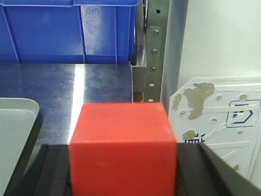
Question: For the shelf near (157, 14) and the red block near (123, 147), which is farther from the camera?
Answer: the shelf

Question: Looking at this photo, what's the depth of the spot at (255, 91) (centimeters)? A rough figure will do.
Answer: The depth is 88 centimeters.

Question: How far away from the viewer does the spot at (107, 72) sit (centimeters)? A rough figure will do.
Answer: It's about 56 centimeters away.

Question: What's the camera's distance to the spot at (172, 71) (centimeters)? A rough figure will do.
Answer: The spot at (172, 71) sits about 90 centimeters away.

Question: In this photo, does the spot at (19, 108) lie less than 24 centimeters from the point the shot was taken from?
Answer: No.

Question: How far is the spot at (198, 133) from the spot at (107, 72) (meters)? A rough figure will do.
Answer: It's about 0.49 meters.

